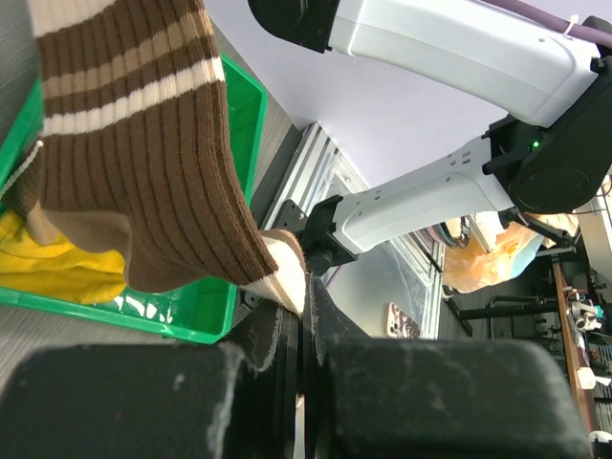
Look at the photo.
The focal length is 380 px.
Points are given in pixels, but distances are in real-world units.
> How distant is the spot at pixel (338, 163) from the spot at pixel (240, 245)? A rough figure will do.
690 mm
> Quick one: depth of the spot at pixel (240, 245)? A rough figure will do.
The spot at pixel (240, 245) sits about 104 mm away.
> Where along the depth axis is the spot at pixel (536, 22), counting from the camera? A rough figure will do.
That's 255 mm.
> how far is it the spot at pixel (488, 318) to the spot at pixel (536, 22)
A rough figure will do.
Somewhere around 4192 mm.
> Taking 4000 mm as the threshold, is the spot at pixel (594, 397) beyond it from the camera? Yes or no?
no
